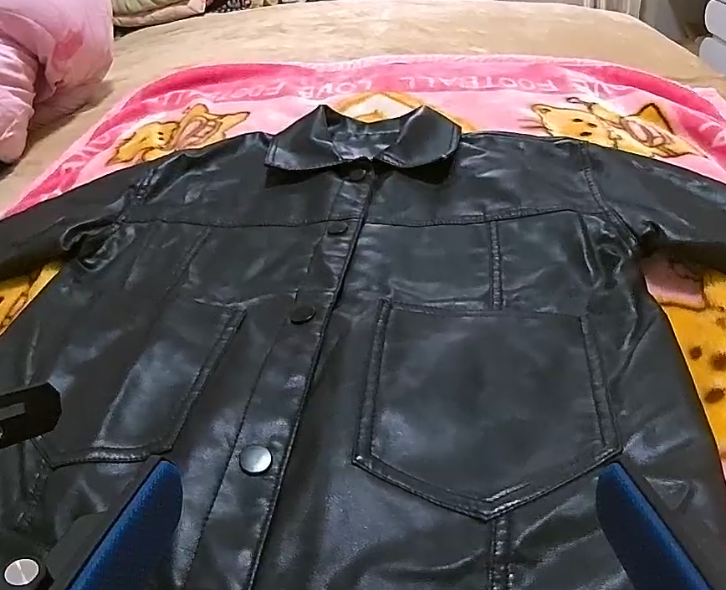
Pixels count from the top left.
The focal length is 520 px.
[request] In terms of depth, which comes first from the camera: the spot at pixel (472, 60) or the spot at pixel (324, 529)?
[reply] spot at pixel (324, 529)
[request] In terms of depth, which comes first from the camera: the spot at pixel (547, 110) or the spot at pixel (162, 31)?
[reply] spot at pixel (547, 110)
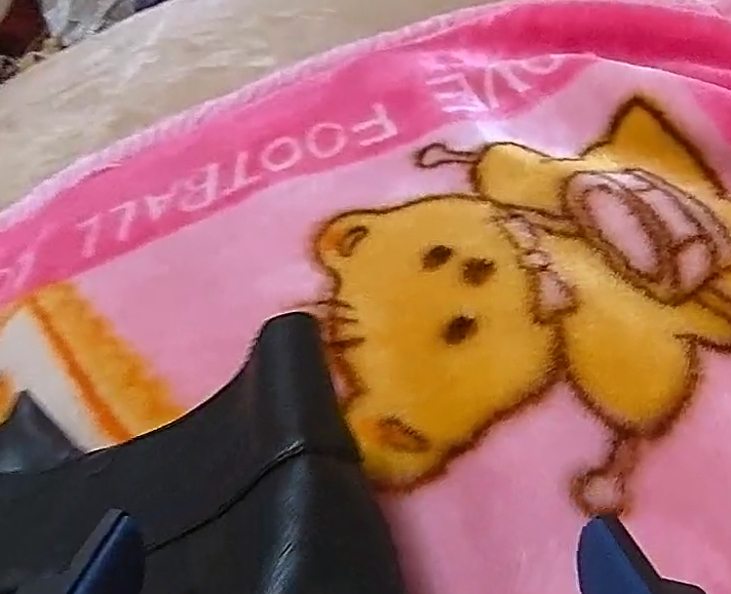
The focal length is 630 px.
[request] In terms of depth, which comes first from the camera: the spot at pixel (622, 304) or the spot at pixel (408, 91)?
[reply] spot at pixel (622, 304)
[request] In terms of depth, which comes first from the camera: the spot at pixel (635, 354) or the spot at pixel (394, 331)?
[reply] spot at pixel (635, 354)
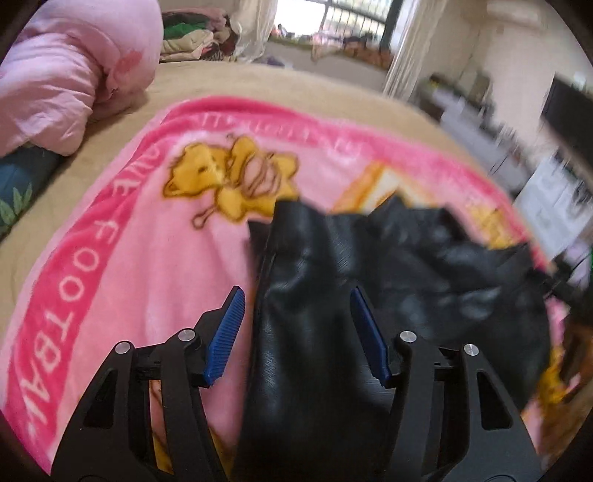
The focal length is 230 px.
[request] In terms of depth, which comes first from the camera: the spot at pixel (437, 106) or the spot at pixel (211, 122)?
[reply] spot at pixel (211, 122)
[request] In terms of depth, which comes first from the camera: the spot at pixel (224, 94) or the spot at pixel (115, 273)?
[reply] spot at pixel (115, 273)
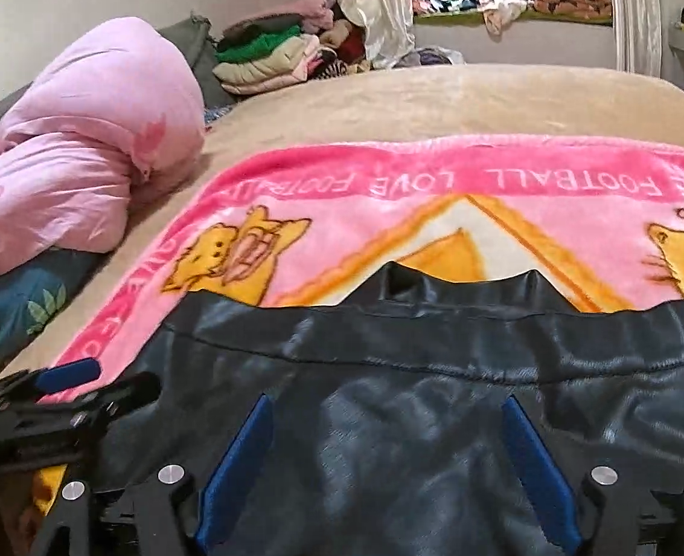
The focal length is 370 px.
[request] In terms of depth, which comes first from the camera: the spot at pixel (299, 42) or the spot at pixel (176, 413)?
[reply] spot at pixel (176, 413)
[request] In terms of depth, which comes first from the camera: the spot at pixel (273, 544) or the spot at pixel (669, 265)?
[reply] spot at pixel (273, 544)
